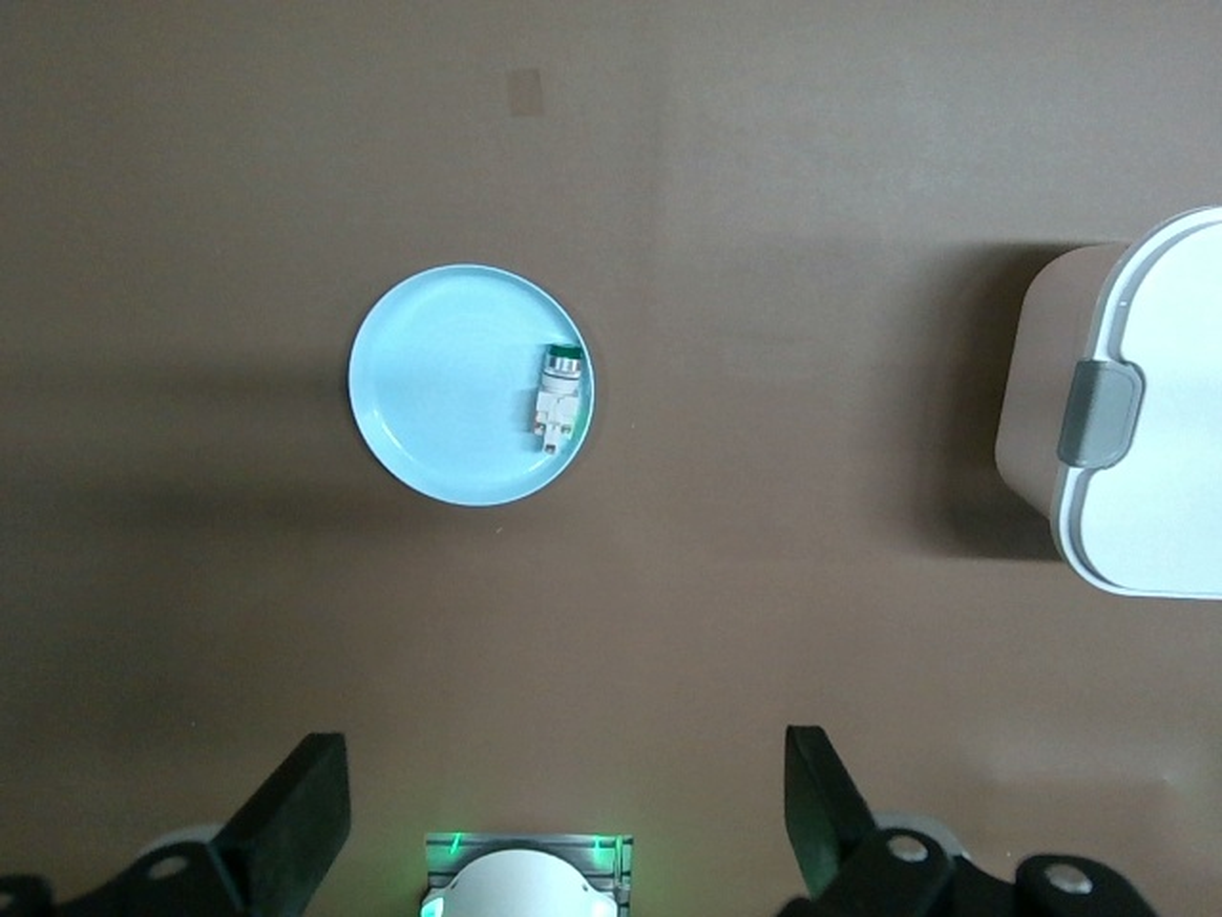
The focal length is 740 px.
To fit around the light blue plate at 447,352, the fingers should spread 18.4 centimetres.
